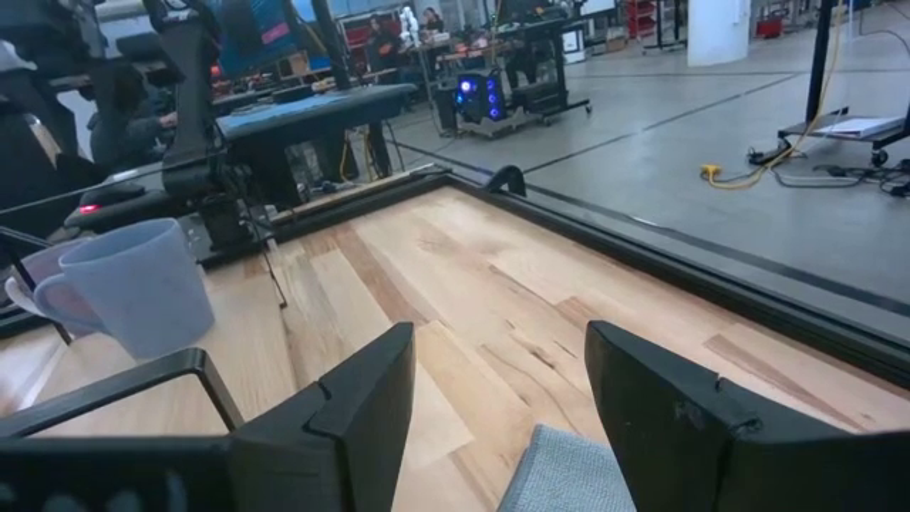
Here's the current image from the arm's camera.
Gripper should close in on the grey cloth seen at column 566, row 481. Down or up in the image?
down
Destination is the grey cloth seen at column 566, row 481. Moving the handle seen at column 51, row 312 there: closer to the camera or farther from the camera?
closer
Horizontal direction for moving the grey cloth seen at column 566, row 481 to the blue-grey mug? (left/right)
left
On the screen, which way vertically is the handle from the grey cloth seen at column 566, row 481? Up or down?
up
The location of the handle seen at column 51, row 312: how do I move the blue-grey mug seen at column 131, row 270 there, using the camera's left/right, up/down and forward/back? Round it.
left by 0.07 m, then down by 0.03 m, then forward by 0.01 m
